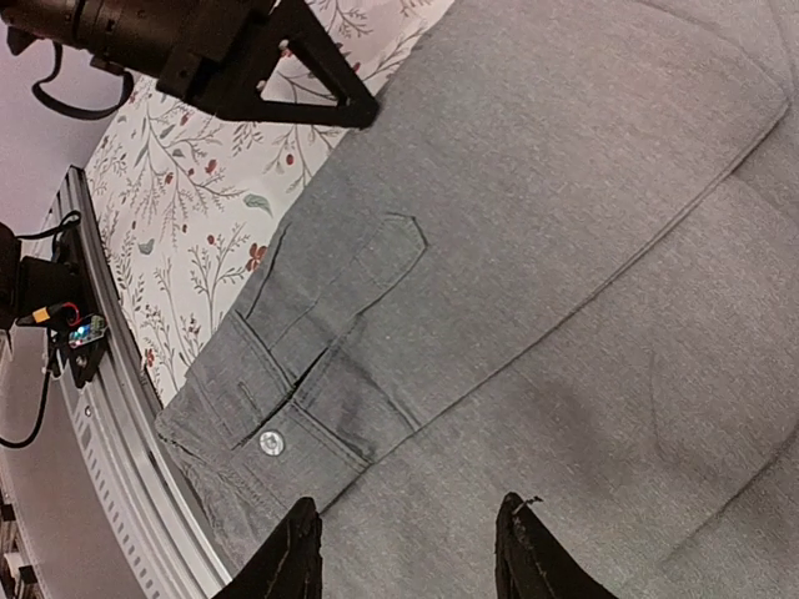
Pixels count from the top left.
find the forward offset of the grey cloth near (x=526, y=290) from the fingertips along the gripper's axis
Only counting the approach direction, the grey cloth near (x=526, y=290) is forward of the fingertip plane by 9.3 centimetres.
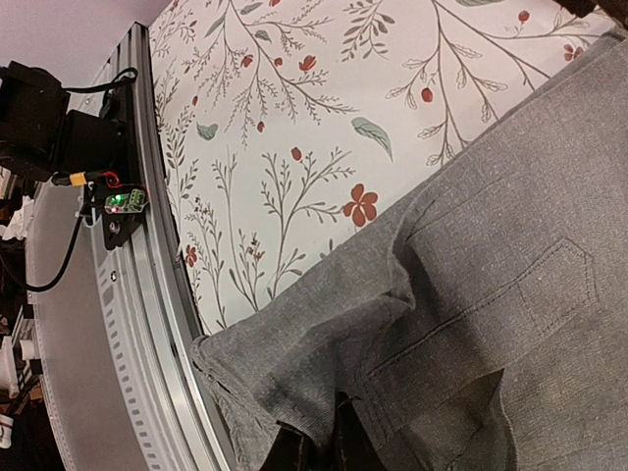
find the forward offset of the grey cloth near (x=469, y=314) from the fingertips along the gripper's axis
Only counting the approach direction, the grey cloth near (x=469, y=314) is forward of the fingertip plane by 3.2 centimetres.
